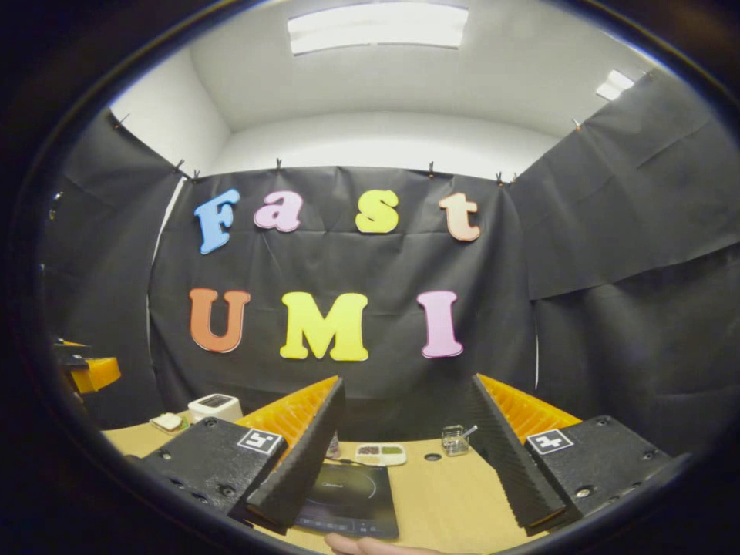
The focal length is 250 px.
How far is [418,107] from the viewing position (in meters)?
1.837

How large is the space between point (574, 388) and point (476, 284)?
0.633m

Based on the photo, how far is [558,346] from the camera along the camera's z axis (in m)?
0.687

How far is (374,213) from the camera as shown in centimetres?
110.0

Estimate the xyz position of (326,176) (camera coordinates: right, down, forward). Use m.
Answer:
(-0.242, -0.592, 1.180)

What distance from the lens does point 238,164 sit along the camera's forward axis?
1719 mm

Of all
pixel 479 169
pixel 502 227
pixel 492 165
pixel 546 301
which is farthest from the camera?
pixel 492 165

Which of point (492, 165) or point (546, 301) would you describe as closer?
point (546, 301)

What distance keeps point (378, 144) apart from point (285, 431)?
6.633 ft

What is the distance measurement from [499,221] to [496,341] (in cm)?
64.5

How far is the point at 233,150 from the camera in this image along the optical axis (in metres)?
1.800

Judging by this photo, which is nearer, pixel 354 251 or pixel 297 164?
pixel 354 251

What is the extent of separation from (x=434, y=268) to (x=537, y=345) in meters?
0.590

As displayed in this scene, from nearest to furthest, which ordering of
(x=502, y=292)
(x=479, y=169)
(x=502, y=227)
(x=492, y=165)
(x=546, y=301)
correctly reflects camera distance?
(x=546, y=301) < (x=502, y=292) < (x=502, y=227) < (x=479, y=169) < (x=492, y=165)

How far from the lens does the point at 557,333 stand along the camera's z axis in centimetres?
70.3

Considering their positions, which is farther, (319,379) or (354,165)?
(354,165)

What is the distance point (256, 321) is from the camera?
96.0 centimetres

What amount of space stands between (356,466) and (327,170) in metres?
1.454

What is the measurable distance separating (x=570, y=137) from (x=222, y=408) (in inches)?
69.09

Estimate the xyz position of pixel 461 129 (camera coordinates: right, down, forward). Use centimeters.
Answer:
(75.5, -151.8, 172.1)

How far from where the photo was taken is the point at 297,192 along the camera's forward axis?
1.152 metres

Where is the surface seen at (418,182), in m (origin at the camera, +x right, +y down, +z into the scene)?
(0.239, -0.561, 1.172)

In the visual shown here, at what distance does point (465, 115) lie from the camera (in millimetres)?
1837
